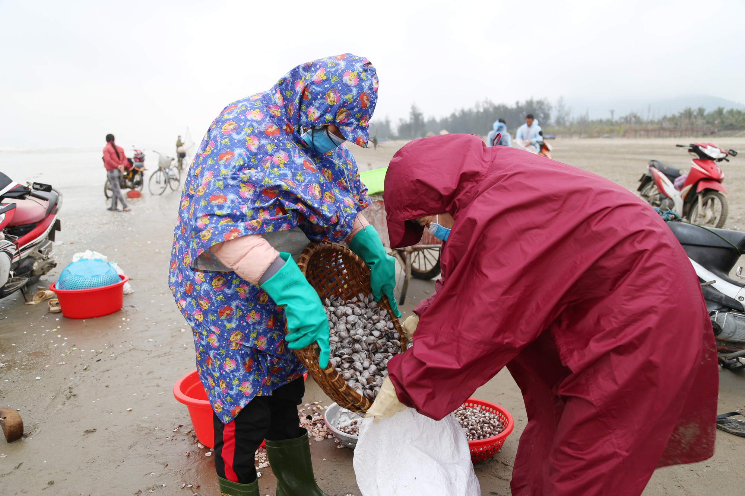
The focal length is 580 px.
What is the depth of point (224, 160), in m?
1.411
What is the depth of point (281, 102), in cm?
153.9
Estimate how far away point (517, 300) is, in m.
1.290
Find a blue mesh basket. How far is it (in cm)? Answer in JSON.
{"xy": [87, 275], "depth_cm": 338.5}
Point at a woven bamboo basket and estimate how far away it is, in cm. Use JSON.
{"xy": [342, 285], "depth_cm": 185.2}
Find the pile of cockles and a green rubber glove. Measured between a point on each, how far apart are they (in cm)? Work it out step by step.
Pile of cockles: pixel (361, 342), depth ~ 175.1 cm
Green rubber glove: pixel (299, 308), depth ~ 144.8 cm
Gap in the image plane ~ 19.8 cm
Depth gap = 175.1 - 144.8 = 30.3 cm
Total distance = sqrt(gap in the image plane**2 + depth gap**2) = sqrt(19.8**2 + 30.3**2) = 36.2 cm
